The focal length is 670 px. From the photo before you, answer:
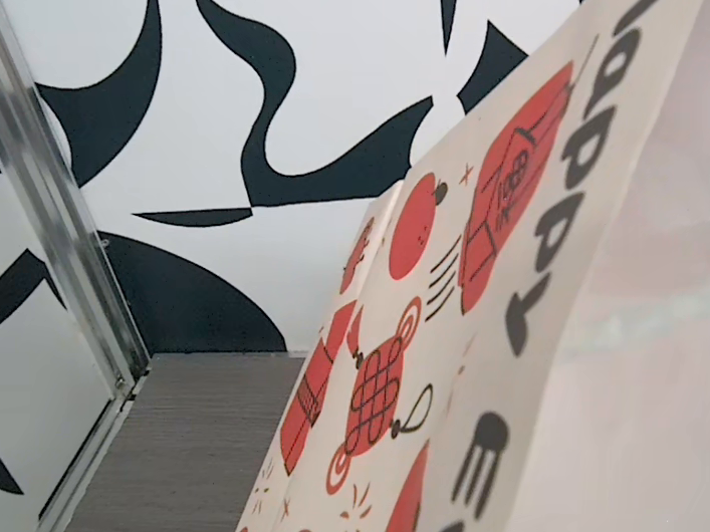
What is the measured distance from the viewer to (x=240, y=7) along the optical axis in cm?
47.6

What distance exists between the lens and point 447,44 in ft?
1.524

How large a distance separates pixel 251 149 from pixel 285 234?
0.237ft

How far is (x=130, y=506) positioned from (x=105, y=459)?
5.6 centimetres

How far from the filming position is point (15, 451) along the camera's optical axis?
1.767 feet

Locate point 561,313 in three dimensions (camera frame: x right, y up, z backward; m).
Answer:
(0.027, -0.006, -0.083)

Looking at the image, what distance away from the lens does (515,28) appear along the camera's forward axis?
1.480 ft

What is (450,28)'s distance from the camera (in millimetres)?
459

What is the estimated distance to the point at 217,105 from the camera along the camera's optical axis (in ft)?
1.695

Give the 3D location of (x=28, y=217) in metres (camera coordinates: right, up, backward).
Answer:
(-0.255, 0.034, -0.561)

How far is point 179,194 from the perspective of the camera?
0.563 m

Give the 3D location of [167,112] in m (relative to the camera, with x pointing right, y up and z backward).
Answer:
(-0.137, 0.106, -0.526)

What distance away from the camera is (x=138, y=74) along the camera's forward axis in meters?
0.515

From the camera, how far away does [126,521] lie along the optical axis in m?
0.475

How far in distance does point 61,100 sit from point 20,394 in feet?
0.705

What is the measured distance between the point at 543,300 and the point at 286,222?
0.479m
